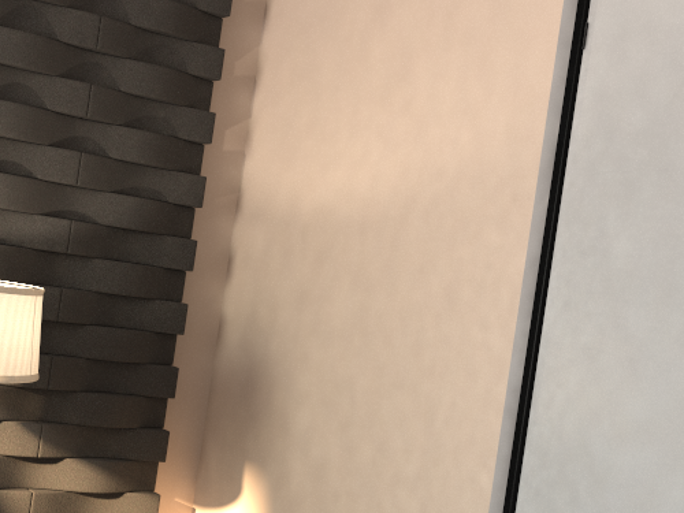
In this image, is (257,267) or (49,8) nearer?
(49,8)

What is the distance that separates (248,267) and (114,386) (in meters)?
0.55

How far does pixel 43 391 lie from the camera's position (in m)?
3.60

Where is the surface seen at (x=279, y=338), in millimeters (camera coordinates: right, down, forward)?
(-182, 245, 3592)

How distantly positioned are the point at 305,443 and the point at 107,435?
0.69m

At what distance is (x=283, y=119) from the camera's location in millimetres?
3758

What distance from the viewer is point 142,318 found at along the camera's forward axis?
12.2 feet

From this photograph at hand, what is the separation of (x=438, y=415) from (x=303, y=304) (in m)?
0.75

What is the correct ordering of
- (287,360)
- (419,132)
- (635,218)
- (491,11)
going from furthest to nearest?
(287,360) → (419,132) → (491,11) → (635,218)

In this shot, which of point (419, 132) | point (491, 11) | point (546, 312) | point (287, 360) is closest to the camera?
point (546, 312)

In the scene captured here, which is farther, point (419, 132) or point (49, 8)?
point (49, 8)

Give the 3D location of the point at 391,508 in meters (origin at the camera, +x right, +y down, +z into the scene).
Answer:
(0.12, 0.63, 2.99)

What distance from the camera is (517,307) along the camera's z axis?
2690 mm

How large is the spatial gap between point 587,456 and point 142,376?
167cm

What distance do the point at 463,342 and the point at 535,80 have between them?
2.08 ft

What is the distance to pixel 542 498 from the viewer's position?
2609mm

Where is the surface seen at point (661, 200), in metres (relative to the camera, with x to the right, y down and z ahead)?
(0.66, -0.12, 2.43)

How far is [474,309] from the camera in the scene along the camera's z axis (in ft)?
9.27

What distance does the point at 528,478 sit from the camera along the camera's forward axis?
8.71ft

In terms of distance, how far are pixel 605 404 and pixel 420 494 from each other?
0.61 meters

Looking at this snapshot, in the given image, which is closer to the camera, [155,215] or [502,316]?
[502,316]

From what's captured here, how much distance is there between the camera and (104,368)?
3687mm

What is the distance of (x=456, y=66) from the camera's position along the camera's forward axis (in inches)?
119
